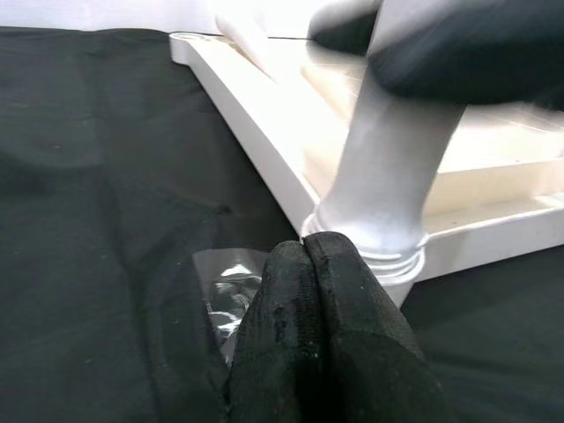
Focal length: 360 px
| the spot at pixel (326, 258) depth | 8 cm |
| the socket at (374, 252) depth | 13 cm |
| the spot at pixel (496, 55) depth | 8 cm |
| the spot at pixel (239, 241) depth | 20 cm |
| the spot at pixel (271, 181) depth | 21 cm |
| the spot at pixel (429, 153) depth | 11 cm |
